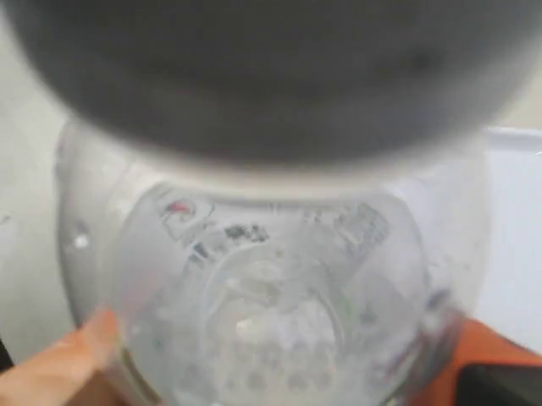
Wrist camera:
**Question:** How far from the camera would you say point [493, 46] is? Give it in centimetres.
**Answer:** around 38.8 cm

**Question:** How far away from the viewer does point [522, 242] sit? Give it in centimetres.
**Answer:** around 33.4 cm

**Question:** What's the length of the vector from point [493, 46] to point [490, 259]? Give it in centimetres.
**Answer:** around 19.7 cm

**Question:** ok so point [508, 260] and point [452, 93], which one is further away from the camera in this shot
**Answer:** point [452, 93]

